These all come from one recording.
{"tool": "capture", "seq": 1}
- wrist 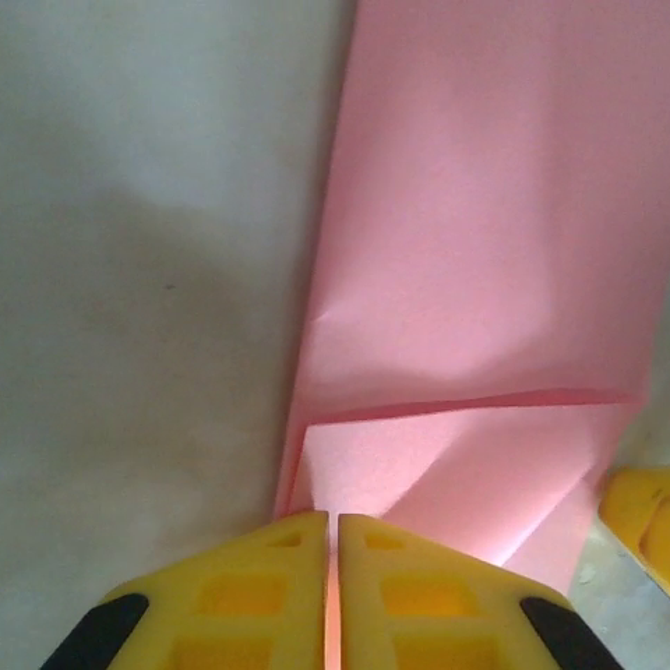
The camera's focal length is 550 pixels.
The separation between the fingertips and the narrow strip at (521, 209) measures 0.067 m.
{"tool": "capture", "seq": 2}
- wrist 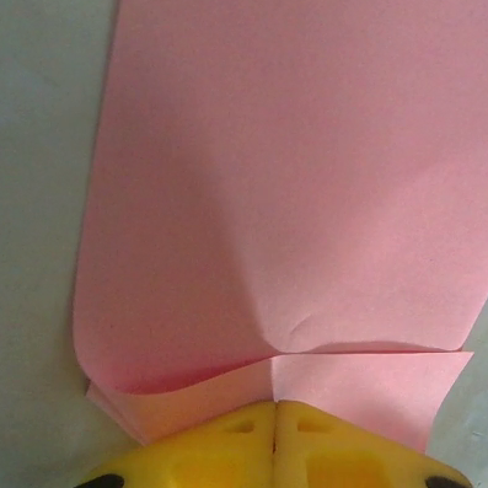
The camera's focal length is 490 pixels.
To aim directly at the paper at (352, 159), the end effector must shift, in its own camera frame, up.
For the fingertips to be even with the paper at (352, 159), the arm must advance 0.011 m.
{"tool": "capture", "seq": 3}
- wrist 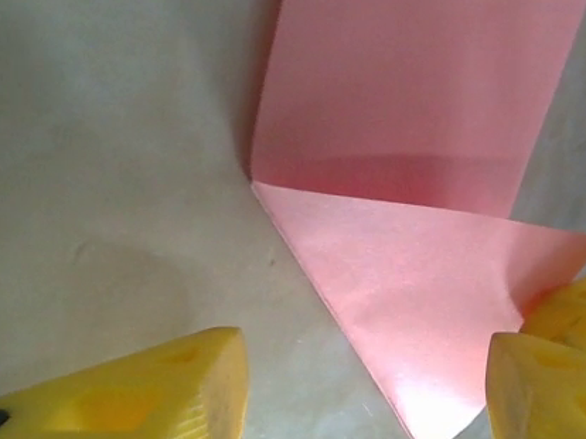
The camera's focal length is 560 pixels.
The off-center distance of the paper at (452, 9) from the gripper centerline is 0.019 m to the right.
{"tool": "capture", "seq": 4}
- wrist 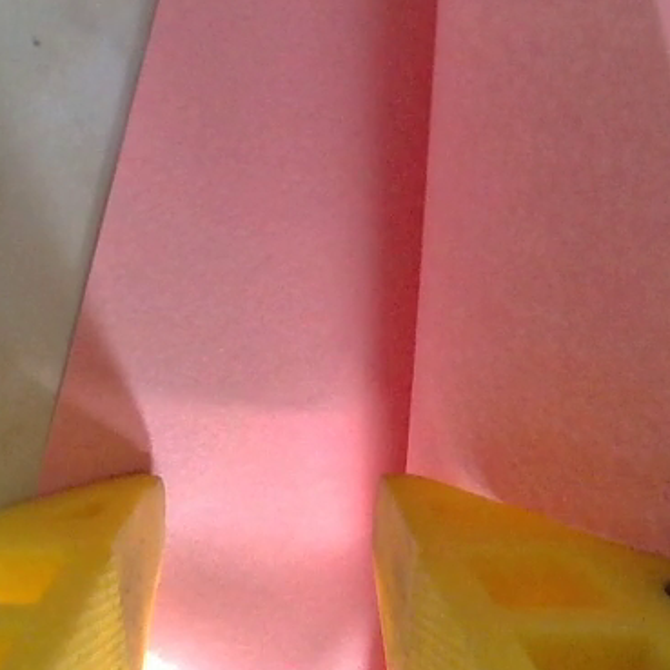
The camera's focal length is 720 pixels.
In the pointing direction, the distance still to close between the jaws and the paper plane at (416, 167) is 0.017 m.
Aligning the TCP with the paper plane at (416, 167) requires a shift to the right.
